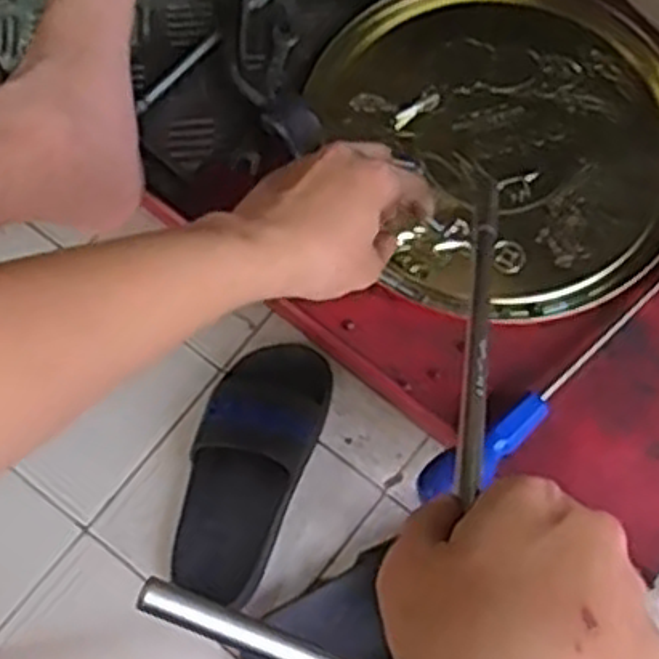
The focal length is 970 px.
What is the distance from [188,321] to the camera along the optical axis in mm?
427

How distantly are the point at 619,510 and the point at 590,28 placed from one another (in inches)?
13.55

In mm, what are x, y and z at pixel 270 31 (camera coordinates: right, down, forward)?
(-42, -210, 698)

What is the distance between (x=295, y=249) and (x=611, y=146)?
0.297m

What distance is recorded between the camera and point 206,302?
0.430 metres

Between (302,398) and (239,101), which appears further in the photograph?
(302,398)

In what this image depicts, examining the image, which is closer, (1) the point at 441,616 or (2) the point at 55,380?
(1) the point at 441,616

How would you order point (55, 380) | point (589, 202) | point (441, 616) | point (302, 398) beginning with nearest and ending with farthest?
point (441, 616), point (55, 380), point (589, 202), point (302, 398)

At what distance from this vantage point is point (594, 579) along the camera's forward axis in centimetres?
28.0

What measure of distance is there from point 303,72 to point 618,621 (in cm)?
50.1

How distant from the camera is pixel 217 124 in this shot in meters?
0.672

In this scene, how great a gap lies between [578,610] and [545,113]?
0.473 m

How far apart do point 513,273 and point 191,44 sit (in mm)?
281

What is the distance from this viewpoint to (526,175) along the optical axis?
0.656m

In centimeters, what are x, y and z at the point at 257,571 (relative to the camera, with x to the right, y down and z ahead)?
(-6.5, 21.6, 86.3)

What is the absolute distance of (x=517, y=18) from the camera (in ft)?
2.303

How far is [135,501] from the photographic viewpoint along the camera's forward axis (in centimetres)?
90.7

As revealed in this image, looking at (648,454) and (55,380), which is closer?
(55,380)

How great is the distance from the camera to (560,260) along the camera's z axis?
634 millimetres

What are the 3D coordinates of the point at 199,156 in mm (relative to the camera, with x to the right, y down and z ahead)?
(-88, -118, 671)

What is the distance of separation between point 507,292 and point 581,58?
18.9 centimetres

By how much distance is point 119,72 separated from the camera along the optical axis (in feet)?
2.009

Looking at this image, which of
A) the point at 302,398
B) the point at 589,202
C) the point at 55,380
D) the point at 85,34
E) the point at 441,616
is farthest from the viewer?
the point at 302,398
